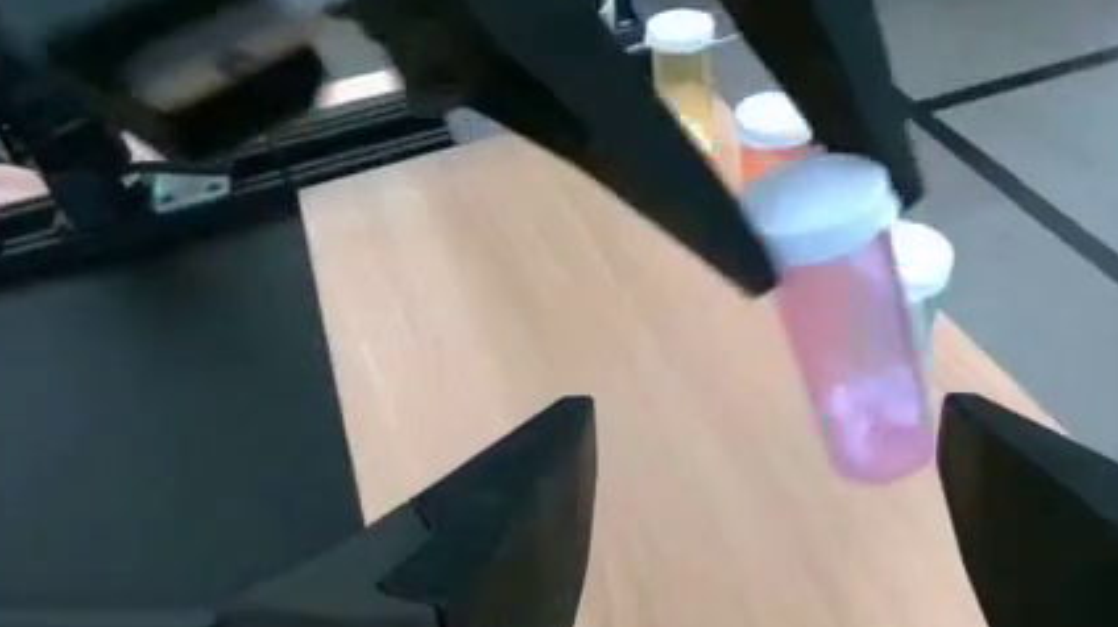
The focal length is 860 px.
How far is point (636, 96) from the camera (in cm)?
14.0
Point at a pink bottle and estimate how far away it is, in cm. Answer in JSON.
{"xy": [823, 201], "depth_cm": 14.5}
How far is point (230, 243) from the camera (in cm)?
59.5
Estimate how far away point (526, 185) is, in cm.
36.6
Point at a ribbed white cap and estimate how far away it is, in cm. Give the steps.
Position in the image: (684, 27)
Opposite edges: (647, 31), (713, 31)
Span in the image = 713 - 647 = 66 px
True span ~ 2.6 cm
Distance from the camera = focal length * true span / span in the image = 860 * 2.6 / 66 = 33.9 cm
